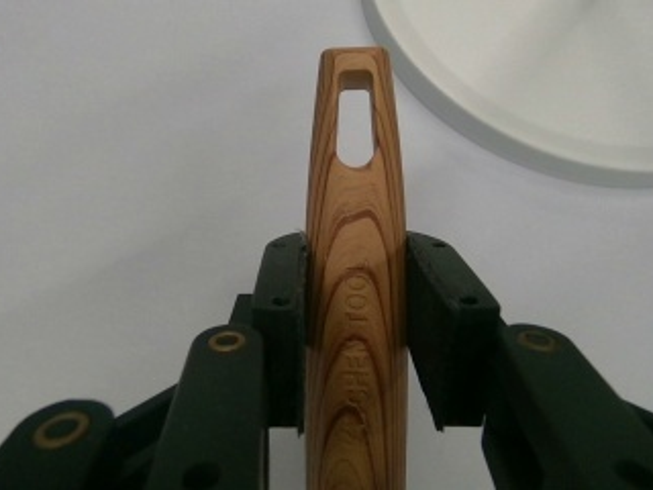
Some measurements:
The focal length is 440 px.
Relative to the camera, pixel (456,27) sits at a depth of 189mm.
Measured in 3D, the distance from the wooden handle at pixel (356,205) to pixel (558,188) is 116mm.
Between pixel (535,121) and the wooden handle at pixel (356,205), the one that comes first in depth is the wooden handle at pixel (356,205).
